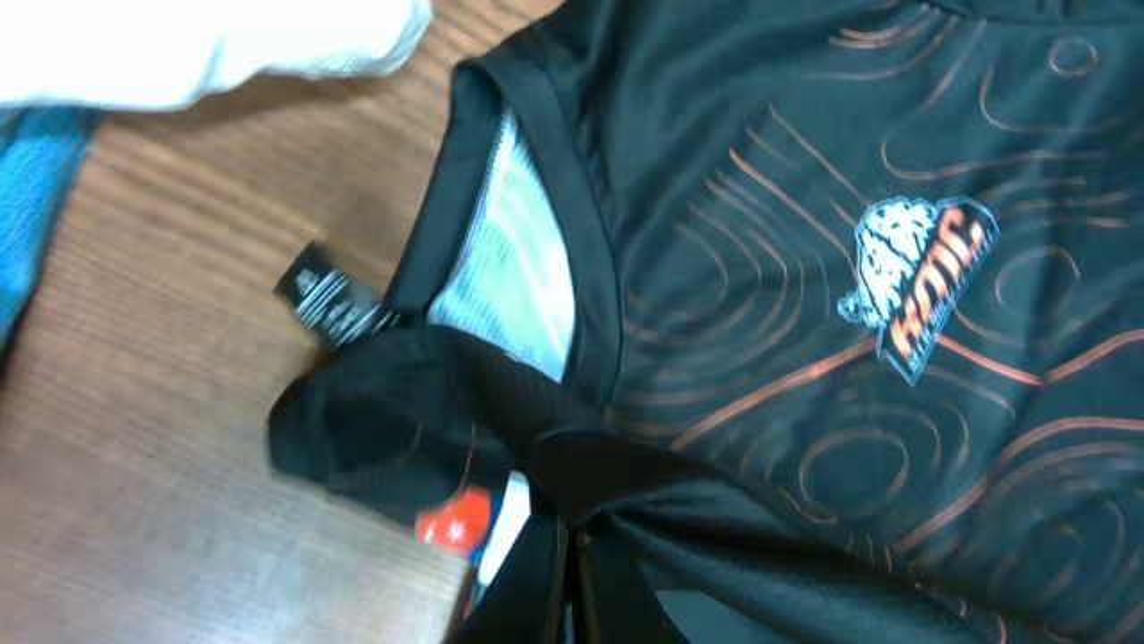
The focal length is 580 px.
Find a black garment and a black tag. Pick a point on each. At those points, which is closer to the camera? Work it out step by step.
Black garment: pixel (737, 122), depth ≈ 21.7 cm
Black tag: pixel (340, 310), depth ≈ 19.1 cm
Compare the depths: 19.1 < 21.7
Closer: black tag
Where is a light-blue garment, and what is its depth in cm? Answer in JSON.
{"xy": [45, 133], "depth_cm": 16.4}
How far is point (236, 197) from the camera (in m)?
0.18
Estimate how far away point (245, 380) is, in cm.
19.0
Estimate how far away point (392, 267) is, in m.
0.20
